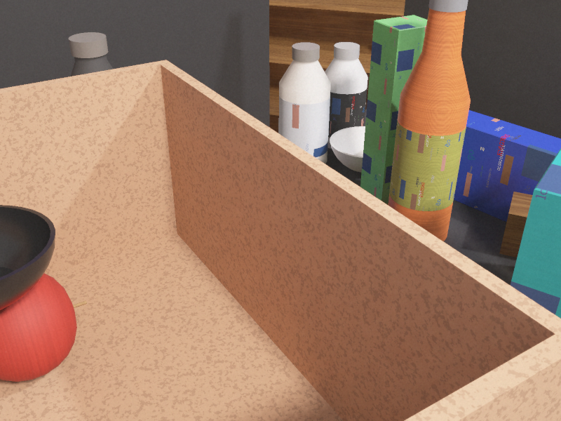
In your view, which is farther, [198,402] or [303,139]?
[303,139]

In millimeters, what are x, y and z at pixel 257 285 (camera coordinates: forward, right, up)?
(466, -18, -56)

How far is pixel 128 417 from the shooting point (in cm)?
40.8

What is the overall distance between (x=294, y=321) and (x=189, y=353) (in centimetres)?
8.8

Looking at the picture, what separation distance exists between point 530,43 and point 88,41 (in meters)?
0.521

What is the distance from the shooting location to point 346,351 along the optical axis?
37.7 cm

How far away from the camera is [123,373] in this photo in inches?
17.38

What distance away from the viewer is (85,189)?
1.719 ft

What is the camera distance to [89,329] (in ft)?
1.577

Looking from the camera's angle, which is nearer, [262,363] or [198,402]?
[198,402]

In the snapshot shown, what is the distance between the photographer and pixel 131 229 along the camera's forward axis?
0.567 metres

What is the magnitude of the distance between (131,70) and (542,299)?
1.143 ft

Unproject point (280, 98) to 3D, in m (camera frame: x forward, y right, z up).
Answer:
(0.691, 0.000, 0.125)

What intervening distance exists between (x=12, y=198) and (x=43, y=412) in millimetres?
175

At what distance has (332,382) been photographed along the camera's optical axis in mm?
405

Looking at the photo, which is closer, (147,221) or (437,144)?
(437,144)

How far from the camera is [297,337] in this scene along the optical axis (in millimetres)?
431
